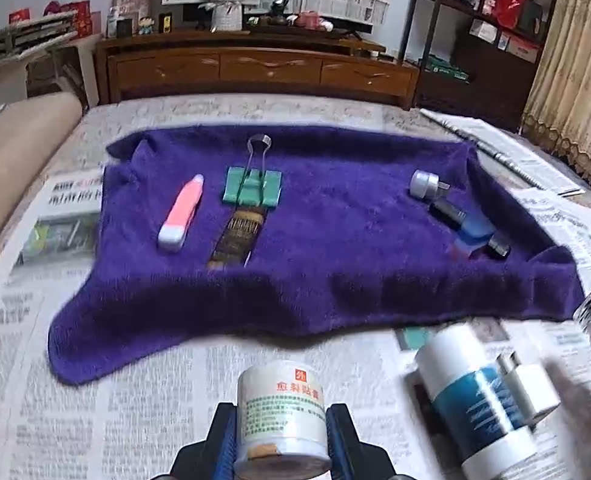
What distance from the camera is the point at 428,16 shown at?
215.2cm

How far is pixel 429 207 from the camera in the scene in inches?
12.45

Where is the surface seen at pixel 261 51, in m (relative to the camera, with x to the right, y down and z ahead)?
(-0.175, -1.063, 1.893)

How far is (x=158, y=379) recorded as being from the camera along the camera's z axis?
0.163 metres

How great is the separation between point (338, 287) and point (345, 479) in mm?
120

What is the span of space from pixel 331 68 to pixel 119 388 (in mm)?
2177

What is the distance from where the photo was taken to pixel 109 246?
18.7 centimetres

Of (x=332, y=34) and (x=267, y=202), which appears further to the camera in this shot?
(x=332, y=34)

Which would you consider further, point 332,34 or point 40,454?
point 332,34

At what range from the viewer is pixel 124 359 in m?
0.167

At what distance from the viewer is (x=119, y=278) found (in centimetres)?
16.6

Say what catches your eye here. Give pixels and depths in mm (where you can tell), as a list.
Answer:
- dark tube (237, 235): 237 mm
- green binder clip (253, 184): 284 mm
- green label (281, 420): 92 mm
- white plug adapter (526, 387): 158 mm
- purple towel (335, 256)

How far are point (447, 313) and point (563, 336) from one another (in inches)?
4.56

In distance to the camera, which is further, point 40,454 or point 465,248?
point 465,248

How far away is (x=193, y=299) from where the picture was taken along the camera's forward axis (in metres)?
0.175

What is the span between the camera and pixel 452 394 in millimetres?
151

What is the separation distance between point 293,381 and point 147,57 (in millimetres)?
2117

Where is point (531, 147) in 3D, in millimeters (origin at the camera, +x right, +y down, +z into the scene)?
(1750, -793, 2353)
